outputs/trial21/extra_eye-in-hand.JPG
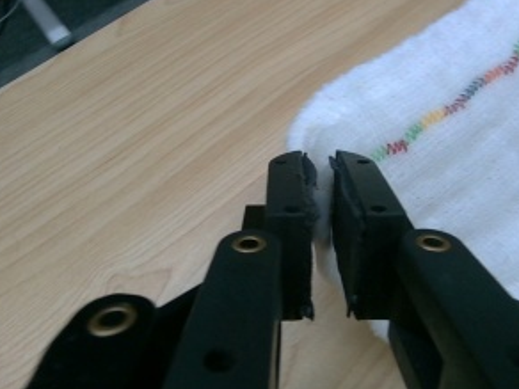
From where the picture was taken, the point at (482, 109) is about 5.0 inches away.
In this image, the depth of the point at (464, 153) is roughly 4.9 inches.
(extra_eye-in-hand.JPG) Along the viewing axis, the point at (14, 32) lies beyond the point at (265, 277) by 57.0 inches.
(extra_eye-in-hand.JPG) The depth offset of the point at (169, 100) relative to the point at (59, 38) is -45.9 inches.
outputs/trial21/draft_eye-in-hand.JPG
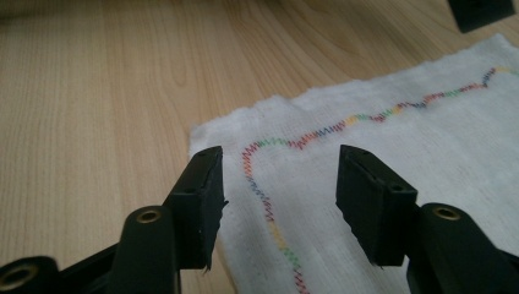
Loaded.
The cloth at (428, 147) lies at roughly 6.3 inches from the camera.
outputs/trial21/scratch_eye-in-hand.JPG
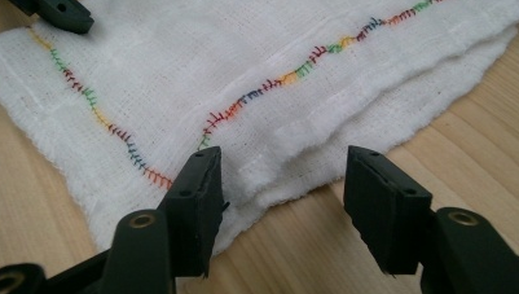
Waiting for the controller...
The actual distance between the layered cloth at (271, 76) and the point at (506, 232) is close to 4.5 inches.
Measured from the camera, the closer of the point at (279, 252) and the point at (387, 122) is the point at (279, 252).
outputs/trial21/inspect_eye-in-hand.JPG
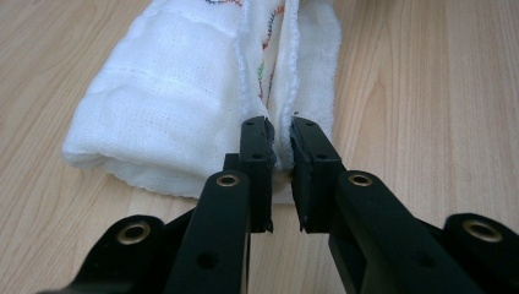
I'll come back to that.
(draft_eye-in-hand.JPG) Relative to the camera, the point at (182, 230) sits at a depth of 2.7 inches.
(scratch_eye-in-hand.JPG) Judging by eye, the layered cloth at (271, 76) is 5.0 inches from the camera.
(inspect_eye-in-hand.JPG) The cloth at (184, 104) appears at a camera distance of 5.0 inches.
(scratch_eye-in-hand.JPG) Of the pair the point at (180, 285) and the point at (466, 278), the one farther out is the point at (180, 285).
